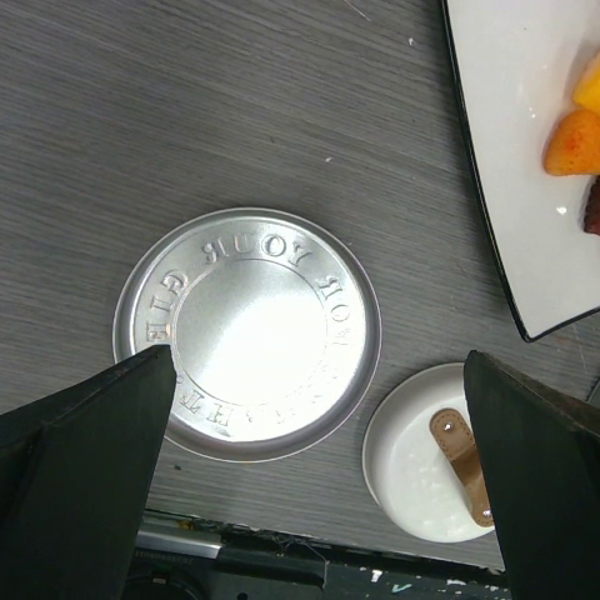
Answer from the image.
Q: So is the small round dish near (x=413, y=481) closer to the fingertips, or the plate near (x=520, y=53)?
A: The small round dish is the nearer one.
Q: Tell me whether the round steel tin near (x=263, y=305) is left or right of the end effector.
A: left
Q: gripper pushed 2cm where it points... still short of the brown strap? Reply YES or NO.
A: YES.
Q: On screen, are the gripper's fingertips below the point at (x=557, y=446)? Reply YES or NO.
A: NO.
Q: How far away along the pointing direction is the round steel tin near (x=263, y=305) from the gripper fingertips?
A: Roughly 8.5cm ahead of the tips.
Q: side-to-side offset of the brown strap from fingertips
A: About 7.2cm to the right.
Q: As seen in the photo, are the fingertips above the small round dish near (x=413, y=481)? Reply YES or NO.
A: YES.
